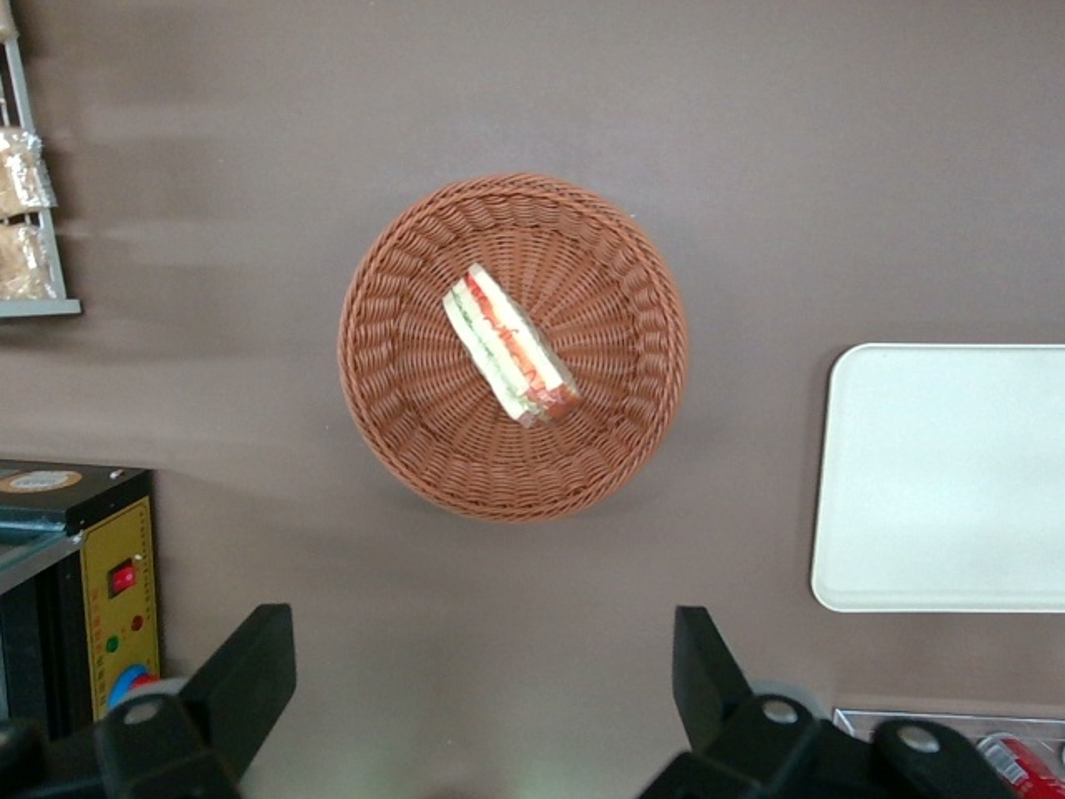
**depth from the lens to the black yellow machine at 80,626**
Somewhere near 53.3 cm.

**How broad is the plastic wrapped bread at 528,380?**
About 5.6 cm, judging by the image.

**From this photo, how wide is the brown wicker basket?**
Maybe 28.8 cm.

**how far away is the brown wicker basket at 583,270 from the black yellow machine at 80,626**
It comes to 52.0 cm.

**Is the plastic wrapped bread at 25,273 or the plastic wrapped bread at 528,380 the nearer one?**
The plastic wrapped bread at 528,380 sits closer.

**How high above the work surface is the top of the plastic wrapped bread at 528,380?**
Its top is 13.0 cm up.

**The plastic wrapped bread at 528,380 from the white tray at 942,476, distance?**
42.7 cm or so.

